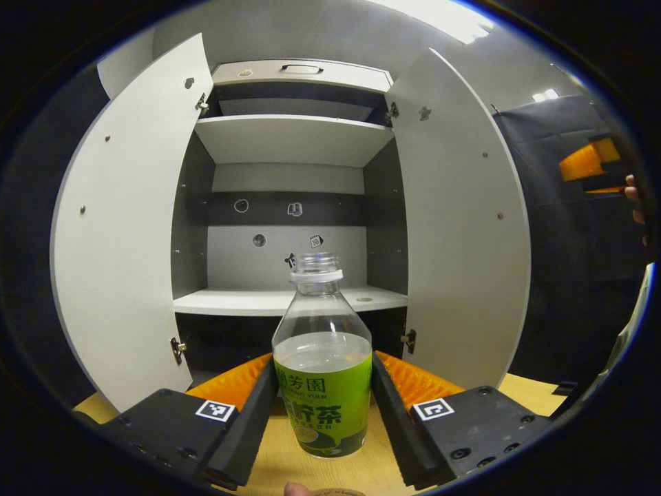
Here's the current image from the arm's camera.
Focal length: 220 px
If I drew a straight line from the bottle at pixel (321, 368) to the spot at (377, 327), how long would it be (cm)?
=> 49.0 centimeters
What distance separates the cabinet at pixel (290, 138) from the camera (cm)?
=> 50.5 centimeters
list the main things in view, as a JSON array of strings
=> ["clear bottle with green label", "cabinet with open doors", "black and orange gripper jaws", "ceiling light", "dark curtain or sheeting", "part of a hand"]
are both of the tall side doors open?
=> Yes, both are open.
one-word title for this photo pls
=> Bottle
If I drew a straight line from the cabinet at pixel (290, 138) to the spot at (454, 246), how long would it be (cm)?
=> 48.3 centimeters
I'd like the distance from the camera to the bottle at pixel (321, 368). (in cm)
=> 9.8 centimeters
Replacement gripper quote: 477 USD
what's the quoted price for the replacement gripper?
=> The replacement gripper is quoted at 477 USD.
